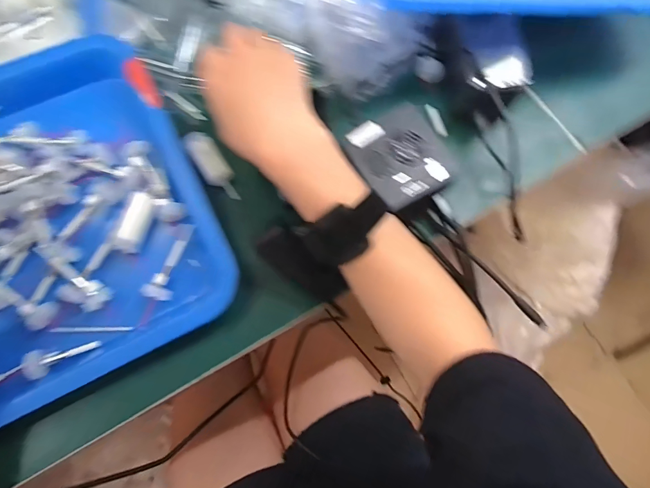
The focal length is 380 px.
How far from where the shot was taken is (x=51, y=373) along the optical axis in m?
0.286

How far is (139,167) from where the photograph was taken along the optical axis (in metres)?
0.321

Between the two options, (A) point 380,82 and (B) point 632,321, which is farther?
(B) point 632,321

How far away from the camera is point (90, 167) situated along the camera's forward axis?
12.55 inches

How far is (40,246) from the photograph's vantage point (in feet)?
0.944

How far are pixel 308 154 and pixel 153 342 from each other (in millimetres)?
178

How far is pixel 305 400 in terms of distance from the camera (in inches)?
19.83

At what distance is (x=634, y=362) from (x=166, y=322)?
134.7cm

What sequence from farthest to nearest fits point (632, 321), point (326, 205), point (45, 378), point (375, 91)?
1. point (632, 321)
2. point (375, 91)
3. point (45, 378)
4. point (326, 205)

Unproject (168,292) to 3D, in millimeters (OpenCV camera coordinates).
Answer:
(-126, 39, 305)

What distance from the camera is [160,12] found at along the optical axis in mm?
381

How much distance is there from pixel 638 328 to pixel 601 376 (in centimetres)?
16.3

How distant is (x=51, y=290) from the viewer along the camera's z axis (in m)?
0.298

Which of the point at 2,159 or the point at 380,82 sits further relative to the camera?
the point at 380,82

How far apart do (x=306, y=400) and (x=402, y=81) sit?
0.397 meters

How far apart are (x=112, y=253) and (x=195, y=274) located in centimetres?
6.8

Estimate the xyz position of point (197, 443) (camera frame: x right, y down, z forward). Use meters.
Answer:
(-0.162, 0.251, 0.482)

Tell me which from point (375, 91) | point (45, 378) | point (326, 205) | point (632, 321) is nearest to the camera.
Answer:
point (326, 205)

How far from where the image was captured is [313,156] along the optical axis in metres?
0.243

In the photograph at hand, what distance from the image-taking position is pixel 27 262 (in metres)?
0.298

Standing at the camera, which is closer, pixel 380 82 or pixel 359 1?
pixel 359 1

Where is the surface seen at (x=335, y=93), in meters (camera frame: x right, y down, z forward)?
(0.009, -0.139, 0.356)

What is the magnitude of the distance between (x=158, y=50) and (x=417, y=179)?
0.280 m
